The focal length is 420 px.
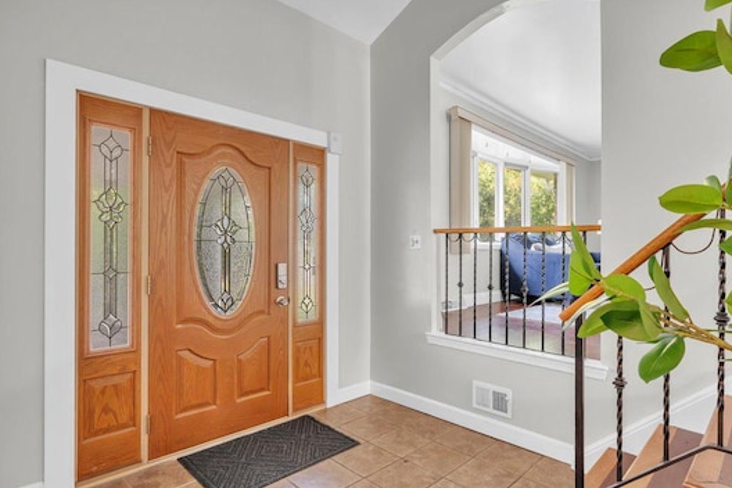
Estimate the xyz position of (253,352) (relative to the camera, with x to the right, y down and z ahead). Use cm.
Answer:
(-77, 75, 289)

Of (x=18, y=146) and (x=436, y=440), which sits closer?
(x=18, y=146)

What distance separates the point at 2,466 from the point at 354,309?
2228 mm

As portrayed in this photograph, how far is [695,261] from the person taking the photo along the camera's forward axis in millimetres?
2144

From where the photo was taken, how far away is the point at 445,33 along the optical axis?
3.12 metres

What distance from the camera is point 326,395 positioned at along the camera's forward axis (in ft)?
10.7

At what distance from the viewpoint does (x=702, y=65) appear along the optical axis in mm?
724

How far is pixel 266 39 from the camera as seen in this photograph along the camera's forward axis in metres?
3.03

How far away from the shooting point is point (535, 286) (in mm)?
5324

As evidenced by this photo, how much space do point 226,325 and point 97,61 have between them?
63.9 inches

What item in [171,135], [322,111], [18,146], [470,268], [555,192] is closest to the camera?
[18,146]

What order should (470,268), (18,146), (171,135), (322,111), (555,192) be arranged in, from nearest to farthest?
(18,146) < (171,135) < (322,111) < (470,268) < (555,192)

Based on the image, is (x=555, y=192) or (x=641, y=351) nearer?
(x=641, y=351)

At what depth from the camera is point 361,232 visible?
3.55m

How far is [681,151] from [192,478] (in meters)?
3.13

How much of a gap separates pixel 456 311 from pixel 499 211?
203 cm

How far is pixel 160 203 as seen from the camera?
8.30 ft

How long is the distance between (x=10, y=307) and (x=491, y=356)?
2659 mm

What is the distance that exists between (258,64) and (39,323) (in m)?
2.01

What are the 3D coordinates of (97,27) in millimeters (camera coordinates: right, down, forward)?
(-1405, -1136, 2361)

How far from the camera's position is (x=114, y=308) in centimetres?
238

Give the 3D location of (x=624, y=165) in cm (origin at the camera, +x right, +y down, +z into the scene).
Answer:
(140, -42, 222)
